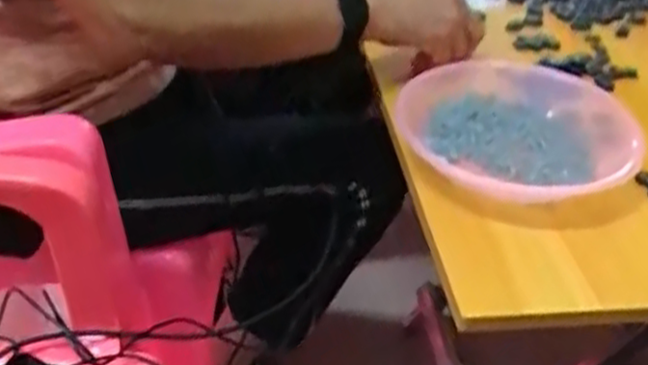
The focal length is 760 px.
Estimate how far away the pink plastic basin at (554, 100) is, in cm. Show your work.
Edge pixels: (394, 111), (646, 147)
Actual size ≈ 21.7 cm
Size in the image = sqrt((646 - 394)^2 + (147 - 111)^2) = 255 px
Distance from the camera = focal length * actual size / size in the image = 760 * 21.7 / 255 = 64.7 cm
